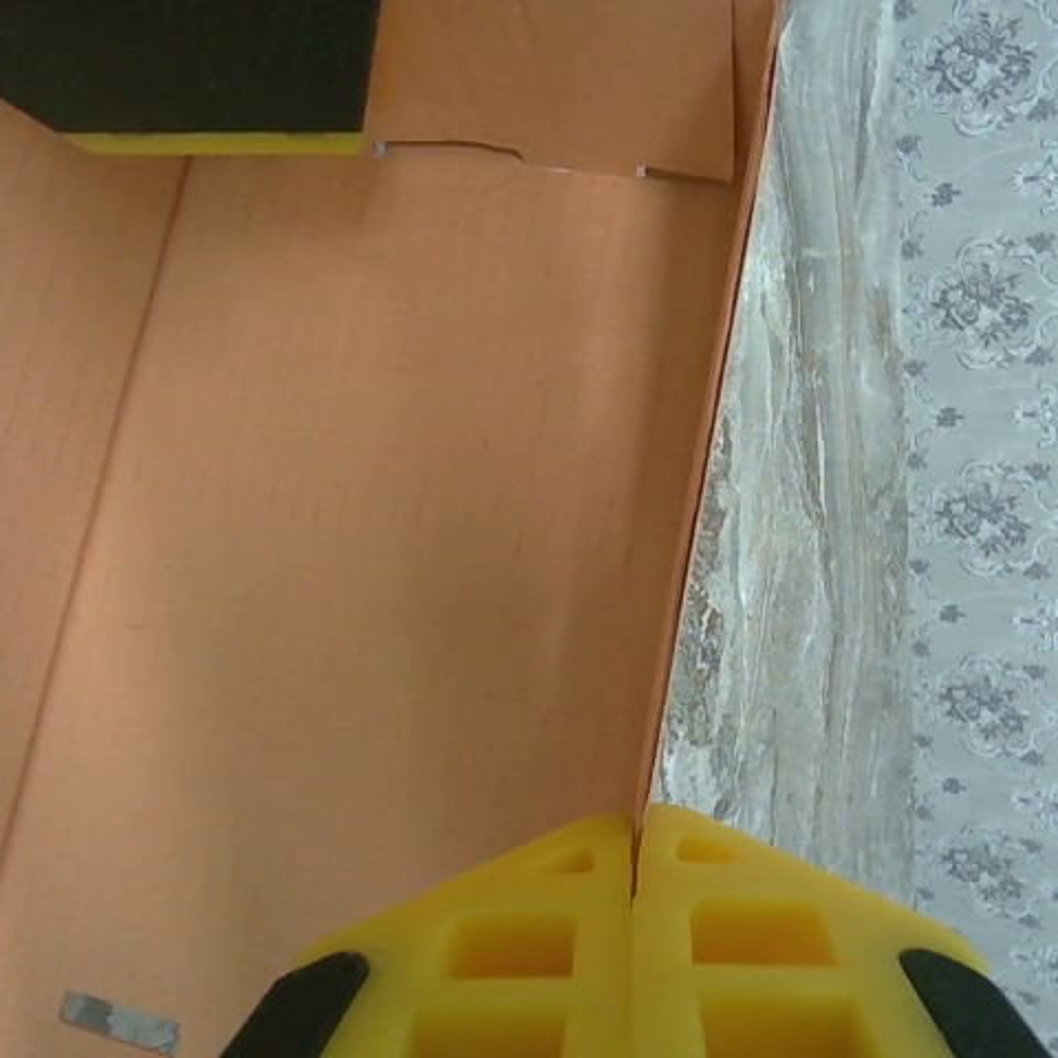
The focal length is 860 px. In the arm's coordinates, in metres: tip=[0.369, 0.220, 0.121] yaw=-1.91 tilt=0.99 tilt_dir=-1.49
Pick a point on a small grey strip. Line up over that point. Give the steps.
Small grey strip: pixel (122, 1021)
Spot straight below the gripper: (250, 735)
Error right in the picture ≈ -0.015 m
Error up in the picture ≈ -0.047 m
Picture right, in the arm's axes = (cos(yaw), sin(yaw)) = (cos(-1.91), sin(-1.91)) = (-0.333, -0.943)
Picture up, in the arm's axes = (-sin(yaw), cos(yaw)) = (0.943, -0.333)
Move = error right · picture right + error up · picture up = -0.015 · (-0.333, -0.943) + (-0.047) · (0.943, -0.333) = (-0.039, 0.030) m
Target = tip + move = (0.369, 0.220) + (-0.039, 0.030) = (0.330, 0.250) m
Length of the move = √((-0.039)² + 0.030²) = 0.049 m
Already lined up (within 0.02 m)? 0.049 ≥ 0.02, so no
